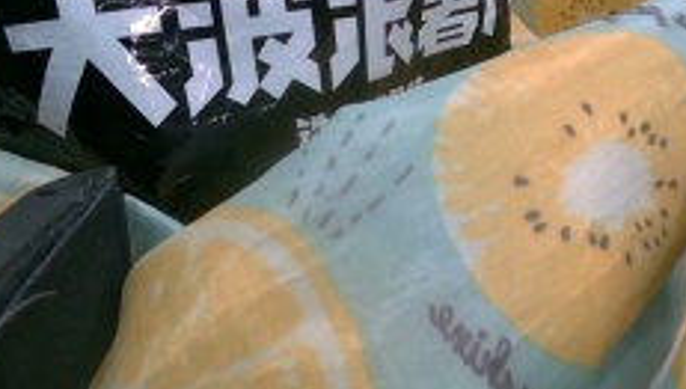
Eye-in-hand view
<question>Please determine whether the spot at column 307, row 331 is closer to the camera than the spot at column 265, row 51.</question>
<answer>Yes</answer>
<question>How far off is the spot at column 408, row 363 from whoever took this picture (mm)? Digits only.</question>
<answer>70</answer>
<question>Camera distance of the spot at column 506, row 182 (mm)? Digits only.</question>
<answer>74</answer>
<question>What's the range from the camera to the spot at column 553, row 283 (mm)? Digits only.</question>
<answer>82</answer>
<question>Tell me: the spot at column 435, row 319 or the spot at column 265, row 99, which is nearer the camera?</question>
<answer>spot at column 435, row 319</answer>
